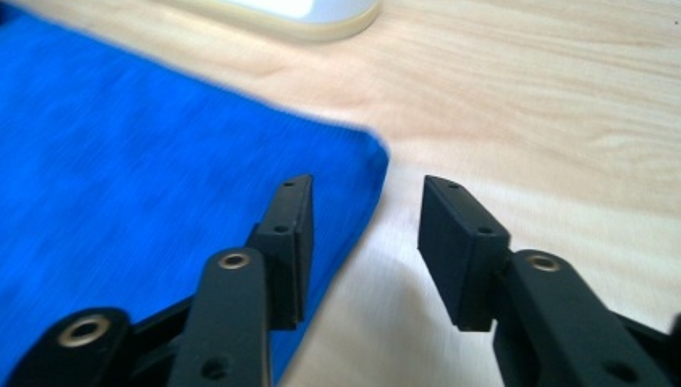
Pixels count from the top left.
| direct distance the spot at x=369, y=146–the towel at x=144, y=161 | 10.0 cm. |
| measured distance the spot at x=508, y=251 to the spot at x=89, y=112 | 19.7 cm. |
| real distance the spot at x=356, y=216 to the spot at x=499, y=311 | 7.0 cm. |
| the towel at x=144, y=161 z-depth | 15.5 cm. |
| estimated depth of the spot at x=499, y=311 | 7.1 cm. |
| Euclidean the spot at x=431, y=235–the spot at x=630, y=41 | 17.3 cm. |
